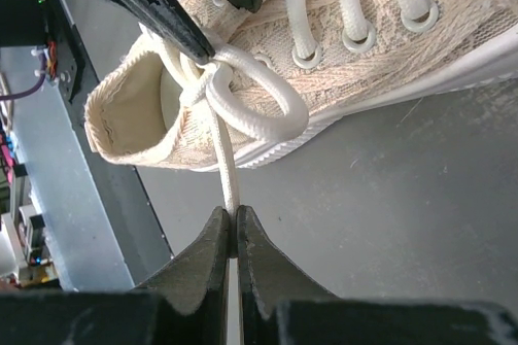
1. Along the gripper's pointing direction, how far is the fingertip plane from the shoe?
Estimated 0.6 cm.
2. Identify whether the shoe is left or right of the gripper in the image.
I'm going with right.
